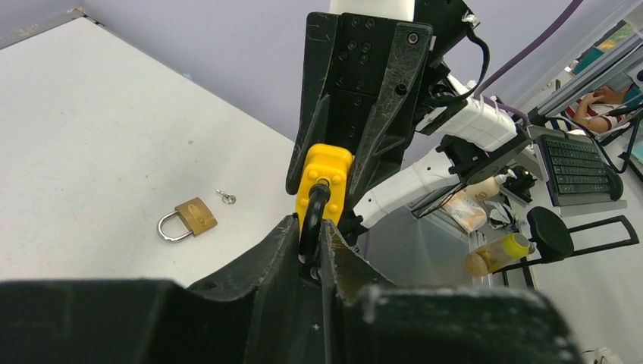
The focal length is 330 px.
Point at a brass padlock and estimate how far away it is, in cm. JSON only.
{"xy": [192, 211], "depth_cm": 61.3}
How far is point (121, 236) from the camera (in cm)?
54.4
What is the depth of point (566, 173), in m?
0.662
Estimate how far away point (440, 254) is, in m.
0.915
